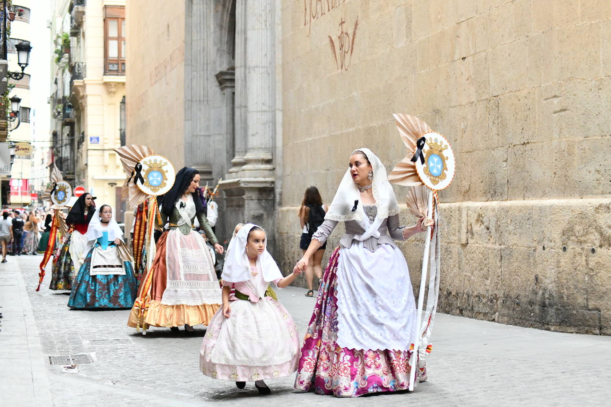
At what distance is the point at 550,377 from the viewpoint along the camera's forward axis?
6.70m

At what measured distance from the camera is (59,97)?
70.5 metres

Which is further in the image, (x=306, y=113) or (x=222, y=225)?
(x=222, y=225)

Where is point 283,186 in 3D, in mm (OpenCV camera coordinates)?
(-391, -304, 16797)

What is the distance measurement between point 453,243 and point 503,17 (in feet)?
8.41

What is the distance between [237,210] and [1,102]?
10.8 m

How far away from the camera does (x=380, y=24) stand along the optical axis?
12.9 meters

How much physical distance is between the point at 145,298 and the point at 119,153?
1.89 meters

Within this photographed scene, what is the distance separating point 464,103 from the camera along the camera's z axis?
35.4ft

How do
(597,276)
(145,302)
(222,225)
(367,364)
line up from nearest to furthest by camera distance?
(367,364), (597,276), (145,302), (222,225)

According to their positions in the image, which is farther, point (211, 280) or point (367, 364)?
point (211, 280)

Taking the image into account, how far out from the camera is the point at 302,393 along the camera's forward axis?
6535 millimetres

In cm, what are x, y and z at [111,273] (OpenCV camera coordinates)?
(-274, 98, 1334)

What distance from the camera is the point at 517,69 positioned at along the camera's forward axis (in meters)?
9.80

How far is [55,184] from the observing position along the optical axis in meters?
19.0

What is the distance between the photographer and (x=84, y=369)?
7.81 m

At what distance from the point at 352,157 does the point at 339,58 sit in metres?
7.91

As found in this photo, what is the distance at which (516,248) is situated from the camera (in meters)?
9.55

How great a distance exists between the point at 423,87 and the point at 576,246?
3.73 metres

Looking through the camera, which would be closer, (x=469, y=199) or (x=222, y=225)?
(x=469, y=199)

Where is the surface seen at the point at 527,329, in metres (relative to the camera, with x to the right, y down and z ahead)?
(2.15, 1.23, 9.17)

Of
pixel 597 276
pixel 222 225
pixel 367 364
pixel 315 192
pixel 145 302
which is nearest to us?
pixel 367 364

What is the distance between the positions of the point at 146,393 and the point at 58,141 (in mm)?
69622
